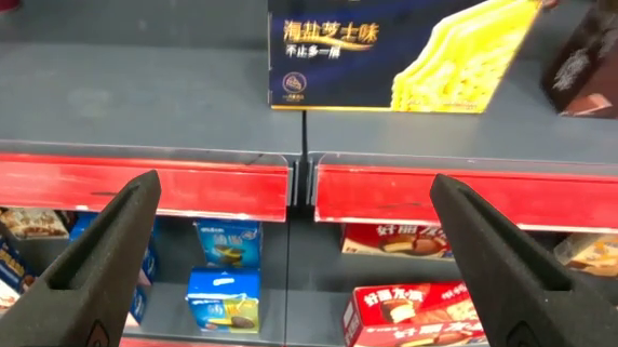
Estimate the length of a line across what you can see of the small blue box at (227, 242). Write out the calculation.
Physical size ≈ 9.5 cm
Edges: (201, 242), (261, 244)
Apparent size = √((261 − 201)² + (244 − 242)²) = 60 px
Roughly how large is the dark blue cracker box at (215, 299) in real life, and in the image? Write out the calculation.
Physical size ≈ 9.5 cm
Edges: (187, 299), (258, 301)
Apparent size = √((258 − 187)² + (301 − 299)²) = 71 px
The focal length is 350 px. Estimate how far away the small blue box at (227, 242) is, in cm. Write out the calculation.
Distance from the camera = focal length × physical size ÷ apparent size = 350 × 9.5 ÷ 60 = 55.4 cm
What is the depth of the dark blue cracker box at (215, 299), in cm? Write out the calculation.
Distance from the camera = focal length × physical size ÷ apparent size = 350 × 9.5 ÷ 71 = 46.8 cm
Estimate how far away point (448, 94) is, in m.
0.259
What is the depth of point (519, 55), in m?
0.323
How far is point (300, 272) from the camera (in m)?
0.625
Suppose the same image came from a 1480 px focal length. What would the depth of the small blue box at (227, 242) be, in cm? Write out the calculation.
Distance from the camera = focal length × physical size ÷ apparent size = 1480 × 9.5 ÷ 60 = 234.3 cm
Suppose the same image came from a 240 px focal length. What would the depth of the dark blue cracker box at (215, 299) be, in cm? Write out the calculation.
Distance from the camera = focal length × physical size ÷ apparent size = 240 × 9.5 ÷ 71 = 32.1 cm
